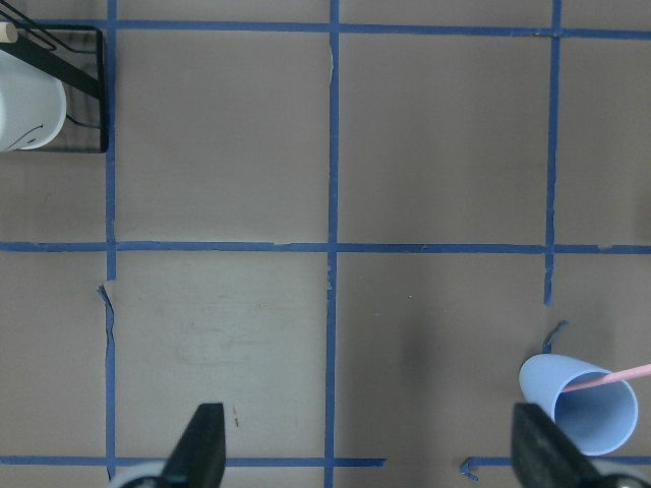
What depth would a depth sensor at the camera report for the spot at (15, 111) in inches? Round it. Format: JSON
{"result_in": 15}
If I'm looking through this camera, how far away is the cup located at (582, 406) in inches? Round it. Format: JSON
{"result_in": 19}
Depth estimate for the spot at (67, 64), please. In inches, please. Round it. Format: JSON
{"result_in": 17}
does the spot at (577, 442) sit closer to the lens than the spot at (110, 247) does
Format: JSON
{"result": true}
What distance separates the spot at (442, 384) from the camera in inches? Round it. Format: JSON
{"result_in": 21}
Roughly how far is the cup located at (582, 406) from the spot at (67, 64) in the actual scene in inches? Round it. Format: JSON
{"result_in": 24}
